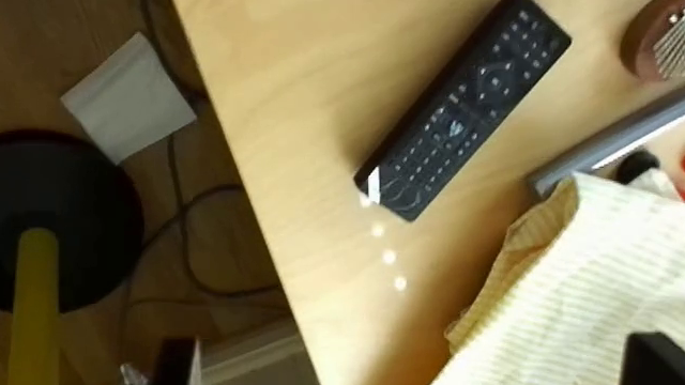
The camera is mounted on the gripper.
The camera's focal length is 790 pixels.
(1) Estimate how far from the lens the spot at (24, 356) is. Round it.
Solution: 102 cm.
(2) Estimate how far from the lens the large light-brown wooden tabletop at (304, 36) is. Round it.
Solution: 50 cm.
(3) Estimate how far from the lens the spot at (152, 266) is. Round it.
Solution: 149 cm.
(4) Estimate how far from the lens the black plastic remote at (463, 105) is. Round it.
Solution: 53 cm.
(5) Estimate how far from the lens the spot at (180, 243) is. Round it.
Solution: 149 cm.
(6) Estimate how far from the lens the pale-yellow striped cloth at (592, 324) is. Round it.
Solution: 69 cm.
